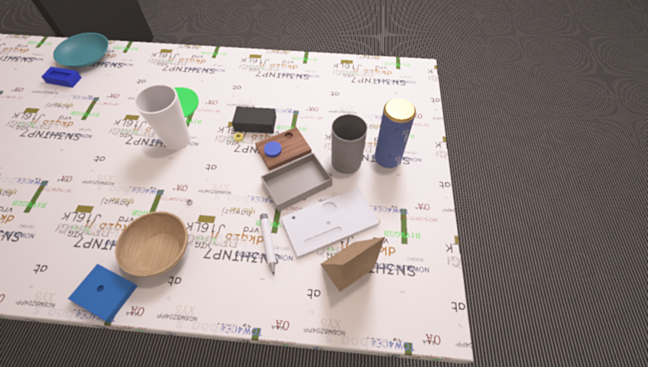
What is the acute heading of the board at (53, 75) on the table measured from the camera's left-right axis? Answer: 13 degrees.
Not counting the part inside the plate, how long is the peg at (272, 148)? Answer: 0.008 m.
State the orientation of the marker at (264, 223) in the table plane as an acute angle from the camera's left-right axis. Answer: 76 degrees.
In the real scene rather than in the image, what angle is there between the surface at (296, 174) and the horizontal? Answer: 0 degrees.
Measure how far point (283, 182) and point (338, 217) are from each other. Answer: 0.124 m.
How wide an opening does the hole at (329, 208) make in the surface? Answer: 0.026 m.
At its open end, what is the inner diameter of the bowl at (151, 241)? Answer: 0.103 m.
